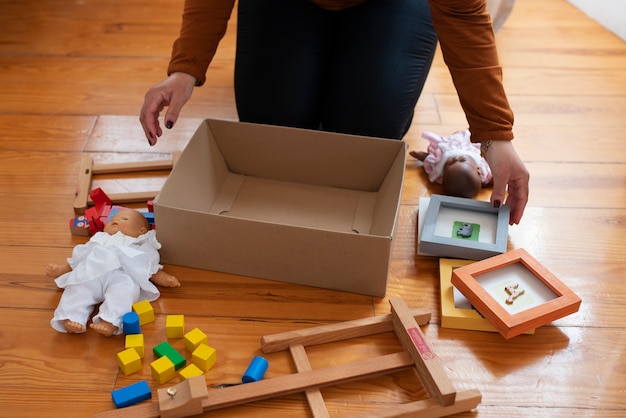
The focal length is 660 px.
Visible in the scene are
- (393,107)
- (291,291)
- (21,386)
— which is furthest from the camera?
(393,107)

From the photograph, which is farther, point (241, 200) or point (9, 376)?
point (241, 200)

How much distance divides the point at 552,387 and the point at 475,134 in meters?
0.42

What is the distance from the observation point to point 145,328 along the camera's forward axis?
1.05m

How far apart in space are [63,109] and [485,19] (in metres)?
1.02

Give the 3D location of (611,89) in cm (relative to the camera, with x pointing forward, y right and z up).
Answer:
(171, 77, 31)

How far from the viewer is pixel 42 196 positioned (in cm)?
132

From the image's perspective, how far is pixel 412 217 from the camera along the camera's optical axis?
1293 mm

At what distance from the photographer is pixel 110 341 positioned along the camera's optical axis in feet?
3.35

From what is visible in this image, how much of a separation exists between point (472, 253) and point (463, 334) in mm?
161

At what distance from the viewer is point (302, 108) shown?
4.58ft

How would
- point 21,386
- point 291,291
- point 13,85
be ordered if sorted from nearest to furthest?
point 21,386 < point 291,291 < point 13,85

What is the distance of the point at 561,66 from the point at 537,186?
60 centimetres

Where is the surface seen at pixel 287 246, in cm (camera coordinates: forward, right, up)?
(106, -4, -6)

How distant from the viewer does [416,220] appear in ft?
4.22

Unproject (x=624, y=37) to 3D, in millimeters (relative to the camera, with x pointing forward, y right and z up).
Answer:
(1960, 921, 507)

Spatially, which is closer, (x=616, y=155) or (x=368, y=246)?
(x=368, y=246)

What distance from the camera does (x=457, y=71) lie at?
1.12m

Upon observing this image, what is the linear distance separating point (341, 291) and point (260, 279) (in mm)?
141

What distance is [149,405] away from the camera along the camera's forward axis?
901 mm

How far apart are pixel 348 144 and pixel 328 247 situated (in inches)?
11.4

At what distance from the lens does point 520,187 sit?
1.11 metres

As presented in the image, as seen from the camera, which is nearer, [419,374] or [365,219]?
[419,374]
